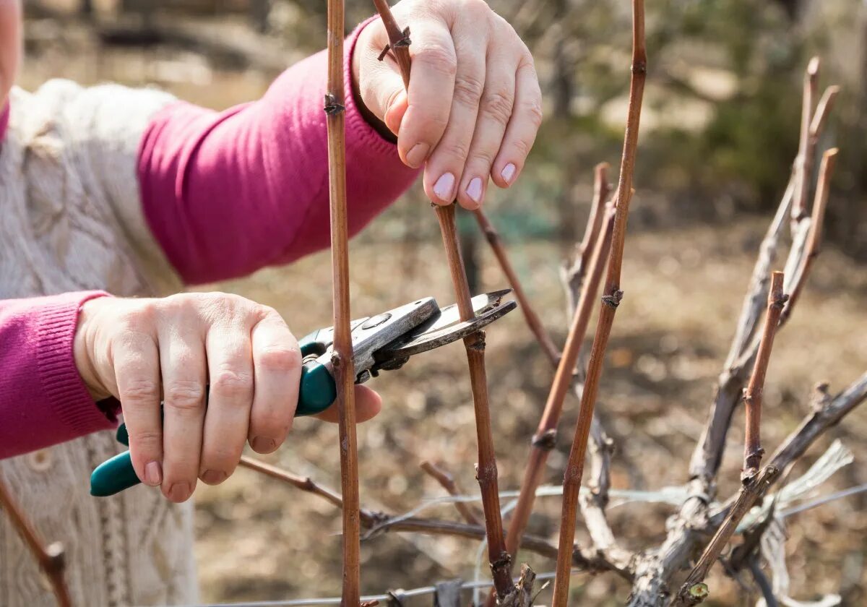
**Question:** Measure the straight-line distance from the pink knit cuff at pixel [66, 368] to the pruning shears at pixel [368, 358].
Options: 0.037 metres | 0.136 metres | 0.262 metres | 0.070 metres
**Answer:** 0.136 metres

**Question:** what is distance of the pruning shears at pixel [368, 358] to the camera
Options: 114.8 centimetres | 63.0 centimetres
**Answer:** 63.0 centimetres

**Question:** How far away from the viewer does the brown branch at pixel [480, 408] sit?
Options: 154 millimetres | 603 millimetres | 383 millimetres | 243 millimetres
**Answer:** 603 millimetres

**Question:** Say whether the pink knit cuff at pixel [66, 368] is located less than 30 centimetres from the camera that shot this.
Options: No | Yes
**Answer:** No

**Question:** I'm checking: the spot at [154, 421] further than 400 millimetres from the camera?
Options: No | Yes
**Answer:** Yes

